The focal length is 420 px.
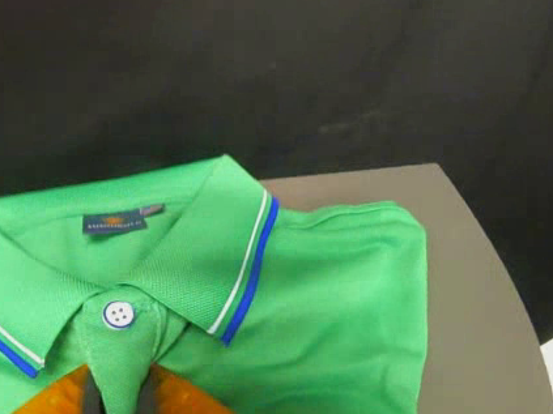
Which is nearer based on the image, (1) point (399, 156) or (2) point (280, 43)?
(2) point (280, 43)

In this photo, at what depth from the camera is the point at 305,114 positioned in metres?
0.606

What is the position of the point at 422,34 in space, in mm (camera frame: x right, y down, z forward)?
(241, -274, 547)

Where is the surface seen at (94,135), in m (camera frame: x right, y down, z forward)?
(-0.246, -0.115, 0.533)

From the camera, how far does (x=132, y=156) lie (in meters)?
0.584

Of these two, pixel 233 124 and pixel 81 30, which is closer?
pixel 81 30

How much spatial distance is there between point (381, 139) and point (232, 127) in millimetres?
265

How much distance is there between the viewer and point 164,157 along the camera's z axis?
0.604 m

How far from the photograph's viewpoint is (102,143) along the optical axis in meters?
0.547

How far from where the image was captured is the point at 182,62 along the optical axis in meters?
0.482

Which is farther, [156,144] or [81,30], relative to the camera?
[156,144]

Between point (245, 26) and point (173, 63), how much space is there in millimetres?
105

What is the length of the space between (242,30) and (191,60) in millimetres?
78

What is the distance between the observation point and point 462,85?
651mm

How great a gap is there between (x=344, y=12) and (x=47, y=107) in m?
0.418

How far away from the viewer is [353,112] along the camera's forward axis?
63.0cm

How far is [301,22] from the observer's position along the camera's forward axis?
48.1 centimetres

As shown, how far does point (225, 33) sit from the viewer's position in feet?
1.522

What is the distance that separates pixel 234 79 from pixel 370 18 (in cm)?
21.4

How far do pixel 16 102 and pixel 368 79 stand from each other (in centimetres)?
49.2

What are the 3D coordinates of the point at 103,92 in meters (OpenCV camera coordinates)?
(-0.212, -0.170, 0.484)
